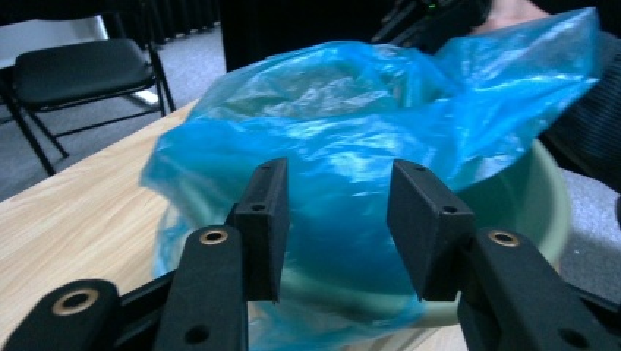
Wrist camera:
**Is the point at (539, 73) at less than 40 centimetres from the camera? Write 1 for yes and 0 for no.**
1

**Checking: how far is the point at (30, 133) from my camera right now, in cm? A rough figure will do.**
93 centimetres

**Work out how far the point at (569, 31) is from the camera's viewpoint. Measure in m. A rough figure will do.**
0.19 metres

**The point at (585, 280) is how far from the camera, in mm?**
1026 millimetres

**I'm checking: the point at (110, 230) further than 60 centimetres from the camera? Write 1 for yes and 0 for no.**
0

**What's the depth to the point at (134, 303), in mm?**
62 millimetres

